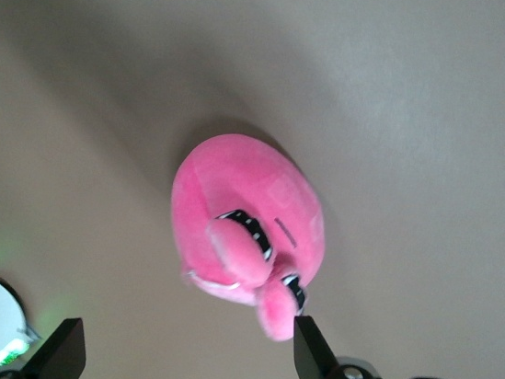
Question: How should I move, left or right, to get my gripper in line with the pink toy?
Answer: right

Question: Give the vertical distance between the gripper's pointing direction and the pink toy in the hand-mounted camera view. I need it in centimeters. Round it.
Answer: up 3 cm

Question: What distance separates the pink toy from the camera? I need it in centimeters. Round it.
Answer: 28 cm

